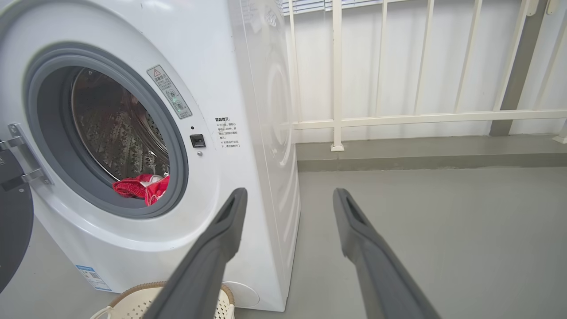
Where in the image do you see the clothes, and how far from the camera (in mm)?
(141, 188), 489 mm

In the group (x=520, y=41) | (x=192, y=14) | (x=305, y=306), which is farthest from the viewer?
(x=520, y=41)

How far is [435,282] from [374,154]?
594 millimetres

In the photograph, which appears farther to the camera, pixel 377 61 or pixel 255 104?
pixel 377 61

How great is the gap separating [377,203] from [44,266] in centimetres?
126.2

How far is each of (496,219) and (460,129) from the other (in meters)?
0.570

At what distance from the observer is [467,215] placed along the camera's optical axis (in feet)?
2.248

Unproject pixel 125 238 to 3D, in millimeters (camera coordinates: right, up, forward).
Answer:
(-355, -183, 478)

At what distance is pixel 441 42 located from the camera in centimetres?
91.1

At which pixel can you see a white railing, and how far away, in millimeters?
[399,117], 1001 millimeters

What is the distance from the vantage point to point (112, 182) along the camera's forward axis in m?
0.493

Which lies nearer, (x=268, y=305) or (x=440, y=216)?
(x=268, y=305)

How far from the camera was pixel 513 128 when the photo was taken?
1.027 metres

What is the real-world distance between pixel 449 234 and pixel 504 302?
0.213m

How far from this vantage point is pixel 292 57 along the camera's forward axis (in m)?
0.975

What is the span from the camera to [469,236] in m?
0.617

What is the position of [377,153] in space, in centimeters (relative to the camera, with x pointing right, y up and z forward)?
(44.9, 1.9, 102.6)

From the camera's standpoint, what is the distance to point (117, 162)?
0.561 m

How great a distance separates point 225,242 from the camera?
75 millimetres
